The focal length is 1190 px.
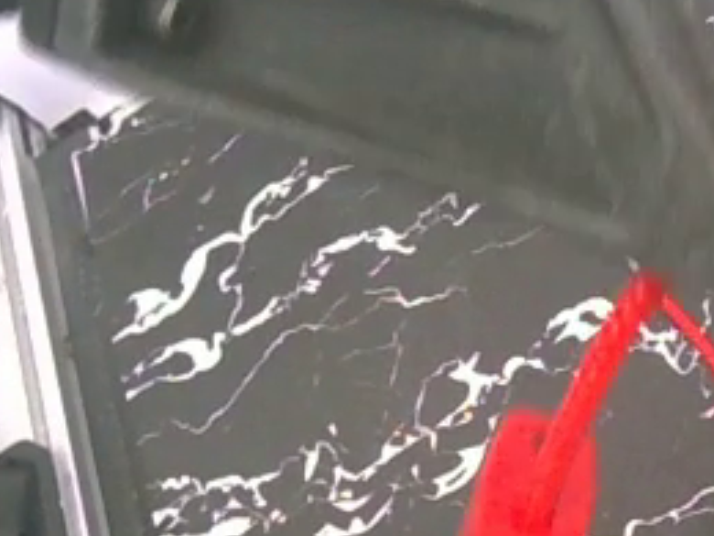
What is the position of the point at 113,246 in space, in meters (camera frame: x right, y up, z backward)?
(-0.113, 0.009, -0.620)

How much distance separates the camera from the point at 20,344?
62.3cm

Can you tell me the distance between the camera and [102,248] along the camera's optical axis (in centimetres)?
62.4

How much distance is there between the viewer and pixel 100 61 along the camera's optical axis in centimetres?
14.8

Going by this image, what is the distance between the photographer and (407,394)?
1.594 feet

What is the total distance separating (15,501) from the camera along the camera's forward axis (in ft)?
1.855

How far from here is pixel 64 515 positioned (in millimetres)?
557

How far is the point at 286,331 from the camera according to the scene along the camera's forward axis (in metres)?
0.536

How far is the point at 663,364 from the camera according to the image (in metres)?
0.430

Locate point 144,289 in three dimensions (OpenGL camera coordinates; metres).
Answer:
(-0.096, -0.012, -0.595)

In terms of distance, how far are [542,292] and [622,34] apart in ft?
1.113

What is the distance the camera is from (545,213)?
148mm

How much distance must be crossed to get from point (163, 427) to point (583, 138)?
0.429 metres

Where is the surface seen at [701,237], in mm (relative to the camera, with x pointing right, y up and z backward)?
(42, 4, -141)
